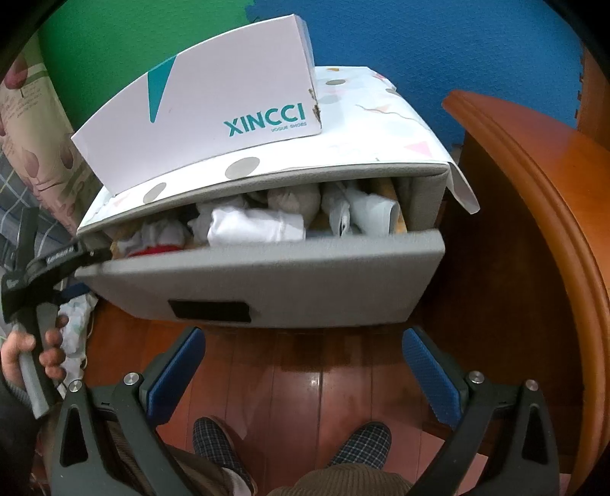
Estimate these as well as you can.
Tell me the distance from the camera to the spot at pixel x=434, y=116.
42.5 cm
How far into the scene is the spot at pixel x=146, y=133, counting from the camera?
16.7 cm
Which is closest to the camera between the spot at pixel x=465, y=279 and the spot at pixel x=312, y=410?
the spot at pixel x=465, y=279
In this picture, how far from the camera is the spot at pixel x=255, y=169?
17.4 cm
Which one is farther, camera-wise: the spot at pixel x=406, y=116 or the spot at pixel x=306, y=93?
the spot at pixel x=406, y=116
